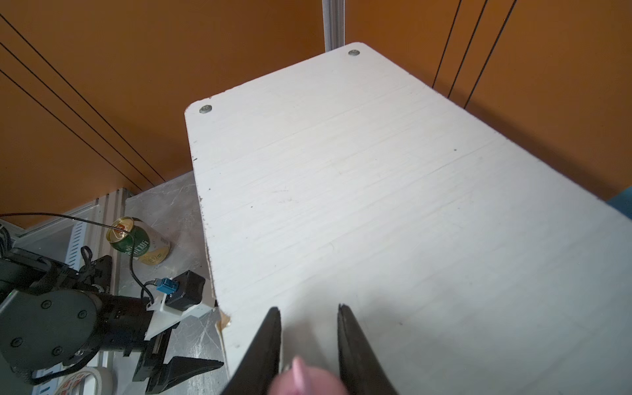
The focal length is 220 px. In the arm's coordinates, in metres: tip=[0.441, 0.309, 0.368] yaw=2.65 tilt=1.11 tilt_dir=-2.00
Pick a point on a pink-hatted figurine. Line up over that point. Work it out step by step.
Pink-hatted figurine: pixel (301, 374)
Going straight down, the gripper lands at: (312, 321)
Error right in the picture ≈ 0.001 m
Error up in the picture ≈ -0.017 m
Picture right, in the arm's axes = (cos(yaw), sin(yaw)) = (cos(2.65), sin(2.65)) = (-0.882, 0.472)
Picture up, in the arm's axes = (-sin(yaw), cos(yaw)) = (-0.472, -0.882)
Move = error right * picture right + error up * picture up = 0.001 * (-0.882, 0.472) + (-0.017) * (-0.472, -0.882) = (0.007, 0.015) m
New position = tip + move = (0.441, 0.309) + (0.007, 0.015) = (0.448, 0.324) m
Distance to move = sqrt(0.007^2 + 0.015^2) = 0.017 m
Lined up before moving (within 0.02 m)? 0.017 < 0.02, so yes
